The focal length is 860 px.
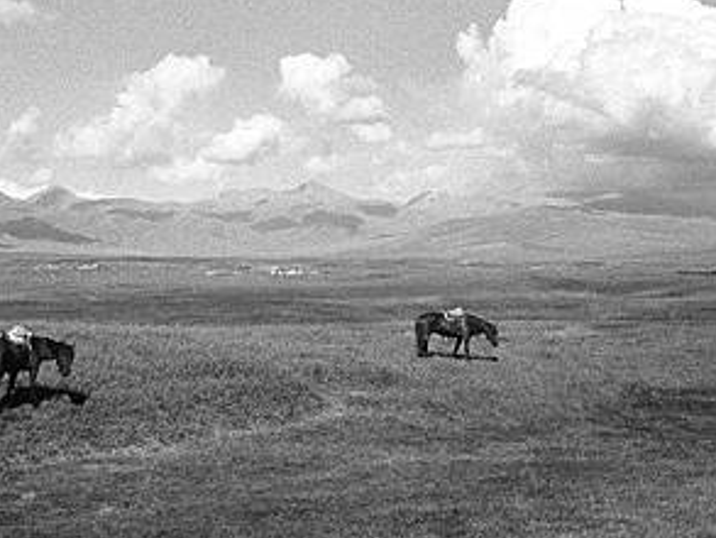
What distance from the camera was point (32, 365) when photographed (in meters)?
25.9

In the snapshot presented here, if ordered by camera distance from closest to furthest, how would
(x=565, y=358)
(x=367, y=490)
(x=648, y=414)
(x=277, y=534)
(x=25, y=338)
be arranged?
(x=277, y=534) → (x=367, y=490) → (x=25, y=338) → (x=648, y=414) → (x=565, y=358)

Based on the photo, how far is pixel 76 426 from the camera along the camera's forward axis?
24.6 meters

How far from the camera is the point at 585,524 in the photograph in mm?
18466

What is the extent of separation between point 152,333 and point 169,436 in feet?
48.8

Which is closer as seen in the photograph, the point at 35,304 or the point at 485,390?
the point at 485,390

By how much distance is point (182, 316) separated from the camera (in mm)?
67479

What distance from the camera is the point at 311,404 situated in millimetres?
29762

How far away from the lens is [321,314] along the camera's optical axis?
7022 centimetres

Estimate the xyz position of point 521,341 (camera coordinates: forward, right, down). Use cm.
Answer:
(4838, 881, 392)

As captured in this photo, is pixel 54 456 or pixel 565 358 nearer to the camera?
pixel 54 456

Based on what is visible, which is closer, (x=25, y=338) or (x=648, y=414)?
(x=25, y=338)

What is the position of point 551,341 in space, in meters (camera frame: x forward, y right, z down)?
(48.56, 10.41, 3.92)

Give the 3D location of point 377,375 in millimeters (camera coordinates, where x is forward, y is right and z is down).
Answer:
(33890, 687, 4117)

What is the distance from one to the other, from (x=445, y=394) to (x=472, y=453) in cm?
656

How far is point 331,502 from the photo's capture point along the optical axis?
65.3ft

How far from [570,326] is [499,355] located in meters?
16.6

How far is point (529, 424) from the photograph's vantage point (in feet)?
96.1

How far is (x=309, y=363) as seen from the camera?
34.7 metres

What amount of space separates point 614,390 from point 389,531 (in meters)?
19.3

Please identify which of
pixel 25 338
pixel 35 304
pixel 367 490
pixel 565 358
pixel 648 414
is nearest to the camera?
pixel 367 490

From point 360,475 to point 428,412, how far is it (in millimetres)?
7799

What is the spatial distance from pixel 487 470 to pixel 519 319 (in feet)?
138
